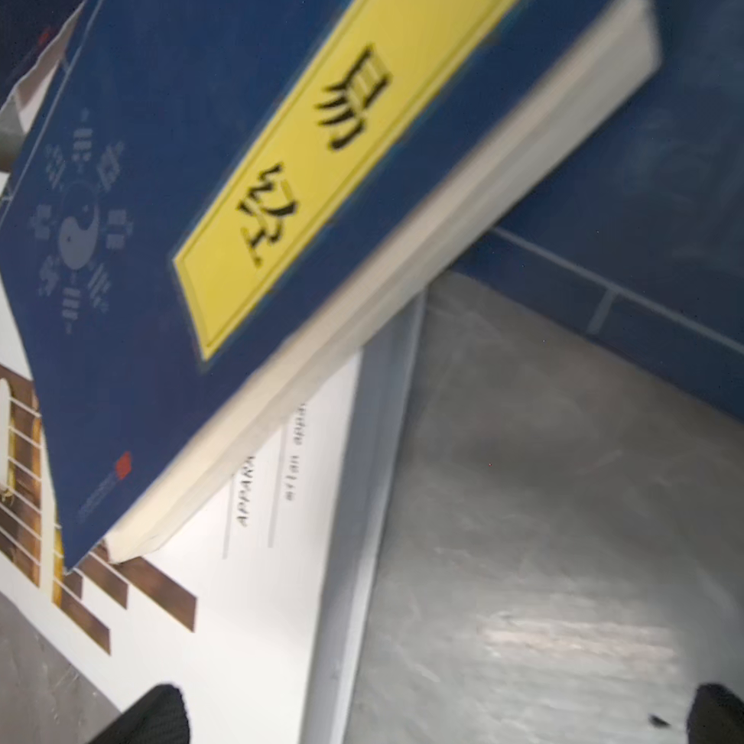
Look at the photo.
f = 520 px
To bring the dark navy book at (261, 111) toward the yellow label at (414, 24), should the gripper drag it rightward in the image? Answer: yes
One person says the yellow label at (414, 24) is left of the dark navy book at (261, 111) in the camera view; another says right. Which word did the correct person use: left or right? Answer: right
